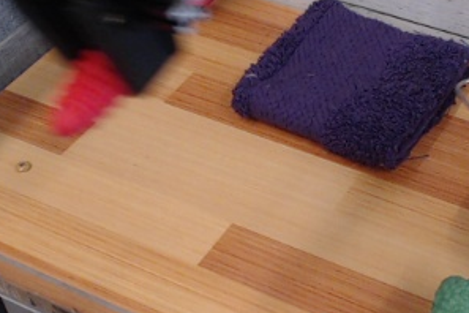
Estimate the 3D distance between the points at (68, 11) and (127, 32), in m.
0.04
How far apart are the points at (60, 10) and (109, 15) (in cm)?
4.6
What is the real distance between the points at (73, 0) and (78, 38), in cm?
1.5
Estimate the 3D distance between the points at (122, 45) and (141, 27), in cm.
0.9
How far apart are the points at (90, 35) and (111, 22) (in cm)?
5.4
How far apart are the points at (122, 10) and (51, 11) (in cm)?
4.4
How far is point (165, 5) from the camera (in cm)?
30.7
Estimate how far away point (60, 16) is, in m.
0.35
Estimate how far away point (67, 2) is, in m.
0.35
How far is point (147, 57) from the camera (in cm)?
34.7
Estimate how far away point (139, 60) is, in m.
0.33
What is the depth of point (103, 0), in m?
0.31
